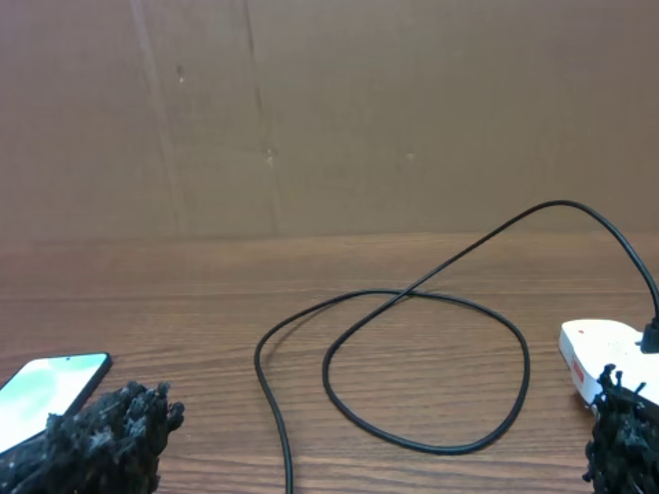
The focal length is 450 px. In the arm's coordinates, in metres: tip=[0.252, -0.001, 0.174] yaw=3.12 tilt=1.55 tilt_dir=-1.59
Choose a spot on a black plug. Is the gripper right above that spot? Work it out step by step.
Black plug: pixel (655, 336)
Going straight down, the gripper lands: below the image
Gap right in the image ≈ 0.172 m
Gap up in the image ≈ 0.168 m
Image right, in the arm's axes = (cos(yaw), sin(yaw)) = (cos(3.12), sin(3.12)) = (-1.000, 0.022)
Image up, in the arm's axes = (-sin(yaw), cos(yaw)) = (-0.022, -1.000)
Move = gap right × image right + gap up × image up = 0.172 × (-1.000, 0.022) + 0.168 × (-0.022, -1.000) = (-0.176, -0.164) m
Target = tip + move = (0.252, -0.001) + (-0.176, -0.164) = (0.076, -0.165) m
Distance to move = √((-0.176)² + (-0.164)²) = 0.241 m
Lined up (within 0.02 m)? 0.241 ≥ 0.02, so no
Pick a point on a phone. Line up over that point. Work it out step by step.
Phone: pixel (51, 386)
Going straight down, the gripper lands: below the image
Gap right in the image ≈ -0.297 m
Gap up in the image ≈ 0.214 m
Image right, in the arm's axes = (cos(yaw), sin(yaw)) = (cos(3.12), sin(3.12)) = (-1.000, 0.022)
Image up, in the arm's axes = (-sin(yaw), cos(yaw)) = (-0.022, -1.000)
Move = gap right × image right + gap up × image up = -0.297 × (-1.000, 0.022) + 0.214 × (-0.022, -1.000) = (0.292, -0.221) m
Target = tip + move = (0.252, -0.001) + (0.292, -0.221) = (0.544, -0.222) m
Distance to move = √(0.292² + (-0.221)²) = 0.366 m
Lined up before moving (within 0.02 m)? 0.366 ≥ 0.02, so no
